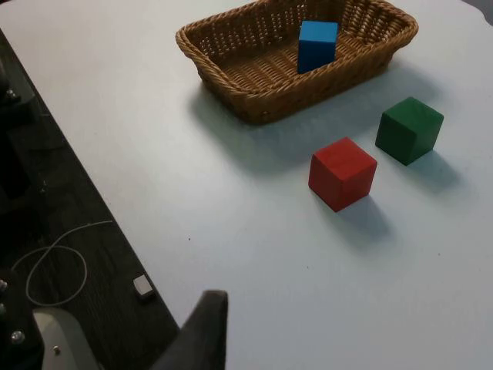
Operator: Would a 1.5 in slot accommodate the green cube @ column 410, row 125 widthwise?
[A] No
[B] Yes
Robot: A
Operator: Let's figure out how wide the red cube @ column 343, row 169 is.
[A] 2.9 in
[B] 4.1 in
Robot: A
Operator: what is distance between the green cube @ column 410, row 125 and the blue cube @ column 317, row 35
[A] 7.6 in
[B] 14.0 in
[C] 25.6 in
Robot: A
Operator: Q: distance between the red cube @ column 343, row 169 and the basket @ column 242, row 49?
[A] 44.2 in
[B] 12.2 in
[C] 23.2 in
Robot: B
Operator: Do you think the basket @ column 242, row 49 or the red cube @ column 343, row 169 is closer to the camera?
[A] the red cube
[B] the basket
Robot: A
